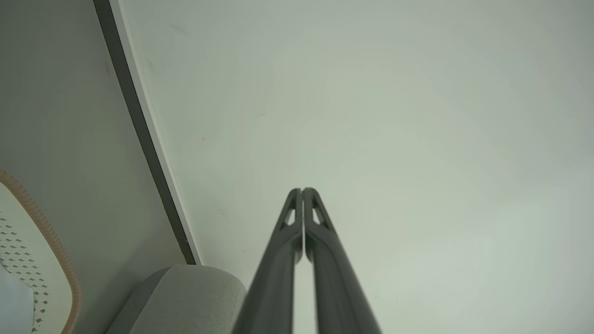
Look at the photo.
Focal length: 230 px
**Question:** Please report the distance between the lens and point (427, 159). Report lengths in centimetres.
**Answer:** 66.5 centimetres

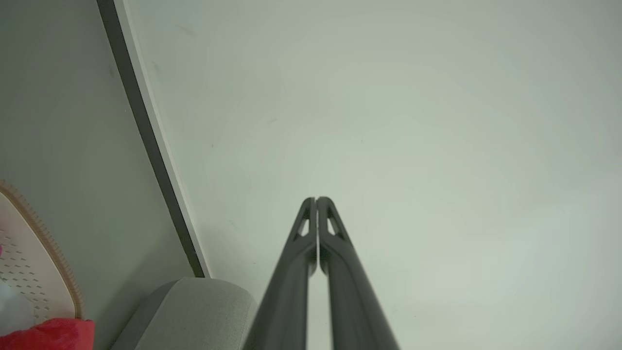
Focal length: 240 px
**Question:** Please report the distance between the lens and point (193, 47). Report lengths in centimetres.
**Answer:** 53.2 centimetres

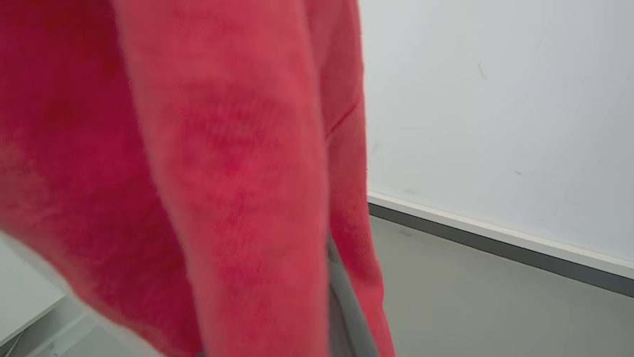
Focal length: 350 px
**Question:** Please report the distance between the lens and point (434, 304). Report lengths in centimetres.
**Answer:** 63.3 centimetres

